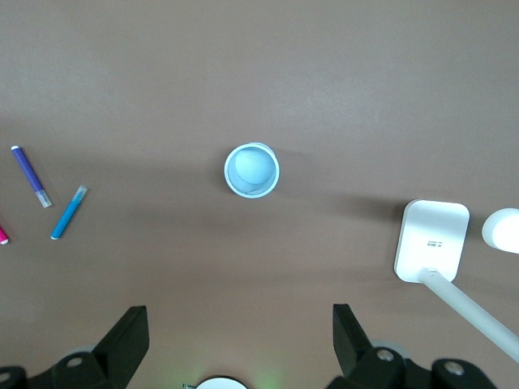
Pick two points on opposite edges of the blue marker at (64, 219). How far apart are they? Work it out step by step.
Actual size ≈ 13.0 cm
Opposite edges: (54, 239), (84, 186)
Size in the image = √((84 - 54)² + (239 - 186)²) = 61 px
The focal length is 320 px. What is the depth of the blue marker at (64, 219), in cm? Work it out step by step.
Distance from the camera = focal length × actual size / size in the image = 320 × 13.0 / 61 = 68.2 cm
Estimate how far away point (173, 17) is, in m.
0.561
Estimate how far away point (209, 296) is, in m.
0.668
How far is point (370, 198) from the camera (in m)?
0.609
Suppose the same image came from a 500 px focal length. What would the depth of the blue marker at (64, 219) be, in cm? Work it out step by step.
Distance from the camera = focal length × actual size / size in the image = 500 × 13.0 / 61 = 106.6 cm
